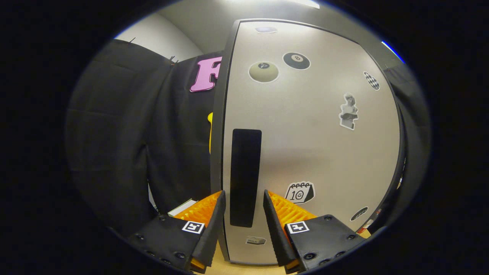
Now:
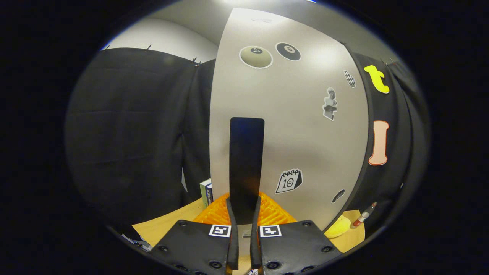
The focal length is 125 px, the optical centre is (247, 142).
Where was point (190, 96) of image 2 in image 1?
[158, 99]
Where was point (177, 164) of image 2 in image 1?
[141, 181]
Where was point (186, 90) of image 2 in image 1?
[155, 93]
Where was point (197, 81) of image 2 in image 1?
[168, 83]
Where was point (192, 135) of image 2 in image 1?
[157, 145]
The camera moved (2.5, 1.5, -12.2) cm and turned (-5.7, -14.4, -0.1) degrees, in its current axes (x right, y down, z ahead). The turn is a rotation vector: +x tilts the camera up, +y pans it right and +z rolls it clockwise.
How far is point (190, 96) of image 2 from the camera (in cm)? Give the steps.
Same point in image 1: (158, 99)
Lens distortion: too large to triangulate
Depth ≈ 93.8 cm
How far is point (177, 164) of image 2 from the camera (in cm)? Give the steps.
Same point in image 1: (141, 181)
Lens distortion: too large to triangulate
Depth ≈ 94.4 cm
